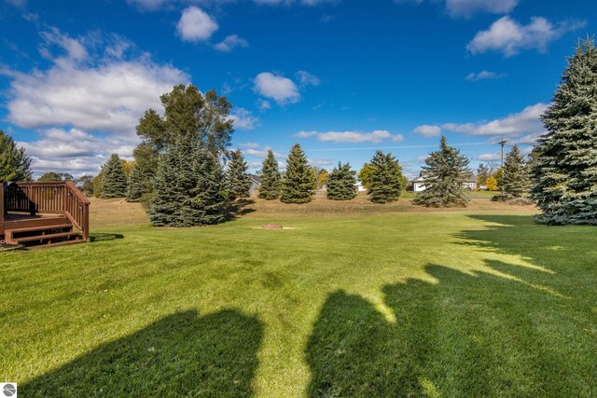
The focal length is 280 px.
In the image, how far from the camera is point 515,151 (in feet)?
130

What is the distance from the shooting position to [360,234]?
1498cm

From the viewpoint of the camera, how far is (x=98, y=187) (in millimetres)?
59062

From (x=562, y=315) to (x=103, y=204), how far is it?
154ft

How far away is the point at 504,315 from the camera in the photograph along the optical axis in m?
4.00

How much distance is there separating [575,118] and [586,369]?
62.8ft

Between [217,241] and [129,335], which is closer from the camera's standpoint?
[129,335]

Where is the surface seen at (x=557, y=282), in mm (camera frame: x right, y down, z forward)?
(4933, 1600, 5391)

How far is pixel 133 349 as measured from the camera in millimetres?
3188

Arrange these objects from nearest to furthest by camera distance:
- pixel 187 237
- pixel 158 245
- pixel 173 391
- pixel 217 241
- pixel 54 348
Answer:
pixel 173 391 → pixel 54 348 → pixel 158 245 → pixel 217 241 → pixel 187 237

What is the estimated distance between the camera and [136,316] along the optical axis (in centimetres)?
387

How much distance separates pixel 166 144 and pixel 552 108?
1431 inches

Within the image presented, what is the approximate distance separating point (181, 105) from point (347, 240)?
29489 millimetres

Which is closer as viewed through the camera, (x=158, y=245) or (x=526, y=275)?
(x=526, y=275)

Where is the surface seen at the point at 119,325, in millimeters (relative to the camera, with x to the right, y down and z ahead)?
(-2284, 1622, 3617)

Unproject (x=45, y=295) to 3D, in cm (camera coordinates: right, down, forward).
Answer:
(-376, 144, 420)

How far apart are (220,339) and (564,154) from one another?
869 inches

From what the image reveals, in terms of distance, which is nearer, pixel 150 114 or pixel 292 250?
pixel 292 250

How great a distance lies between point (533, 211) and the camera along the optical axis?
101 feet

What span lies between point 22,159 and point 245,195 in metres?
28.2

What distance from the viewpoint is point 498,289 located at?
509 centimetres

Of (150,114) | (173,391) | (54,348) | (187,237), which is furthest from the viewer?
(150,114)

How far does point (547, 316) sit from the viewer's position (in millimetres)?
3955
